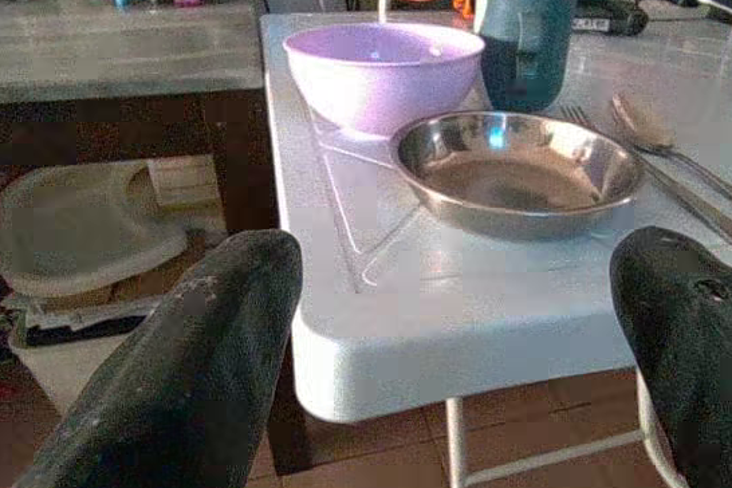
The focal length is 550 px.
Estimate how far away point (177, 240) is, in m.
1.009
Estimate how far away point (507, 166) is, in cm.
34.8
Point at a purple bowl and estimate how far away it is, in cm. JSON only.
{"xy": [376, 78], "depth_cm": 33.5}
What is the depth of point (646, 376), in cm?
8.7
